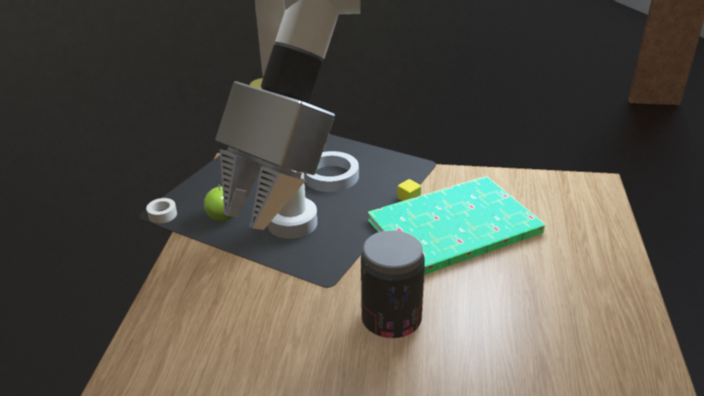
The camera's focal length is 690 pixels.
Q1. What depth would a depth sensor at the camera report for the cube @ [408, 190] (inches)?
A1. 47.3 inches.

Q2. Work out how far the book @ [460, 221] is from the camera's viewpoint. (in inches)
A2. 45.0 inches.

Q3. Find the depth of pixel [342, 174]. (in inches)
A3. 49.5 inches.

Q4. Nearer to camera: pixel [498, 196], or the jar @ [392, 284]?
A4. The jar @ [392, 284].

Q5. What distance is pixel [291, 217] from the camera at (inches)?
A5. 44.6 inches.

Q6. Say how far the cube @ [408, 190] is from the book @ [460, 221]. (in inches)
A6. 4.4 inches.

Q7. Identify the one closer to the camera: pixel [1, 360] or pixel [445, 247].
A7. Pixel [445, 247].

